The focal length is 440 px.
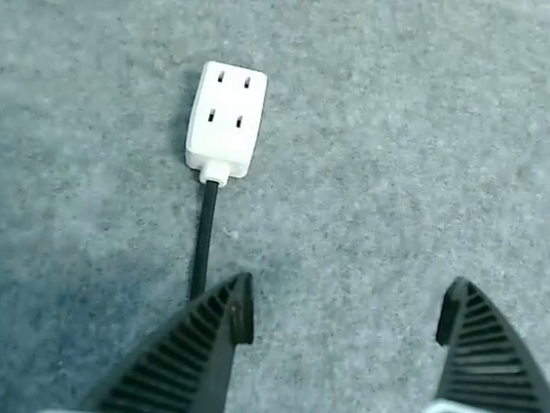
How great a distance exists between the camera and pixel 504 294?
0.199 meters

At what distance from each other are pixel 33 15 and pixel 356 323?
21.4cm

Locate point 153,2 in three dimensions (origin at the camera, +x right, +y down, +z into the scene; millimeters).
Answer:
(-66, -111, 241)

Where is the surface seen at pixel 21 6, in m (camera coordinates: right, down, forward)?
(-0.126, -0.100, 0.221)

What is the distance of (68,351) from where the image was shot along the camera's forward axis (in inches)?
6.30

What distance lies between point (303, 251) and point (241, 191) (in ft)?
0.128

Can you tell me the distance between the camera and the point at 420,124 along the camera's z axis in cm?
23.5

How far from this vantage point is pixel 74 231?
181 millimetres

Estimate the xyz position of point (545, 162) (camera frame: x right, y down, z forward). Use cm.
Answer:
(14.9, -2.4, 23.7)

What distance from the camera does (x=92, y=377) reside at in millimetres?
161

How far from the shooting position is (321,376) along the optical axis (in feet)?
0.569

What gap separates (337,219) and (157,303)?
8.6cm

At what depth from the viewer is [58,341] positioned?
0.529 ft

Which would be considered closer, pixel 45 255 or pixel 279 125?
pixel 45 255

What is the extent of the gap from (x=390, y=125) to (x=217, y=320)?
16.2 cm

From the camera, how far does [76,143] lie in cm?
19.7

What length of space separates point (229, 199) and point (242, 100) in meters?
0.045

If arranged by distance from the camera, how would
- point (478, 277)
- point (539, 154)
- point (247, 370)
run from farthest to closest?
1. point (539, 154)
2. point (478, 277)
3. point (247, 370)

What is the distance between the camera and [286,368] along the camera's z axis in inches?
6.79

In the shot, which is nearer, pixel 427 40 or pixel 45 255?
pixel 45 255

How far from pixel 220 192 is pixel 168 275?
4.2cm

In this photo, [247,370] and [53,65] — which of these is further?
[53,65]

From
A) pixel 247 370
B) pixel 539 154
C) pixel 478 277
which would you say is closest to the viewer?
pixel 247 370
